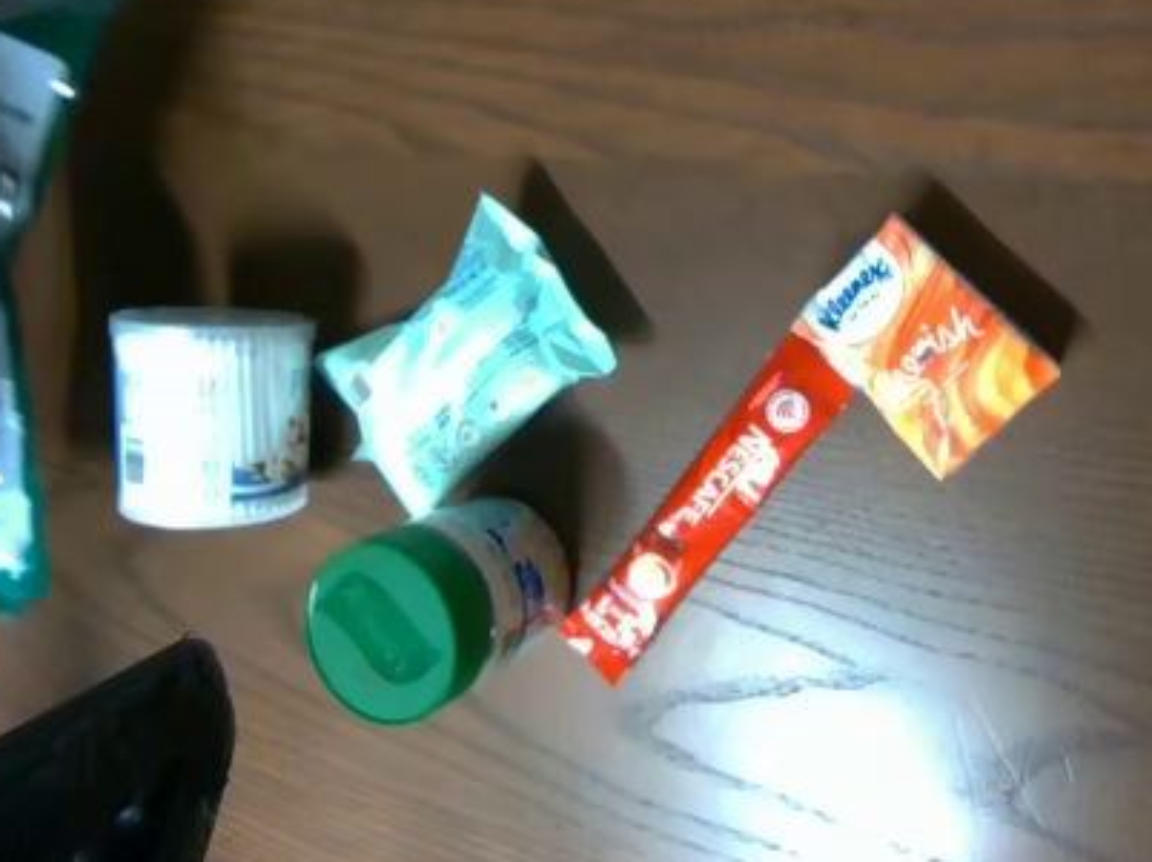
Operator: 34mm of clearance, enough for the green-lidded bottle at (442, 591)?
Robot: no
Operator: Determine the distance from the pale green wipes pouch at (442, 382) to the green-lidded bottle at (442, 591).
Robot: 90mm
Operator: what length is the green-lidded bottle at (442, 591)
Robot: 97mm
Operator: Let me know the depth of the pale green wipes pouch at (442, 382).
Robot: 366mm
